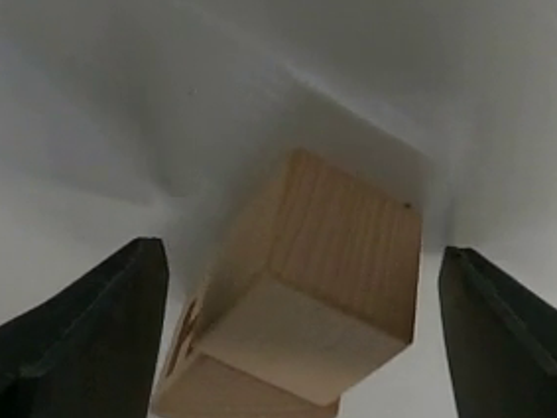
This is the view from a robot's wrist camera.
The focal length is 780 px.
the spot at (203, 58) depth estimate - 131 millimeters
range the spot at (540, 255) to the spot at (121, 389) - 84 millimeters
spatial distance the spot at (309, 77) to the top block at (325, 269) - 32 millimeters
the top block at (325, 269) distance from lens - 131 millimeters
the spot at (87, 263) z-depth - 180 millimeters
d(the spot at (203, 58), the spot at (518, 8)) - 52 millimeters
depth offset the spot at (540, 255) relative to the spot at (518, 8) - 38 millimeters
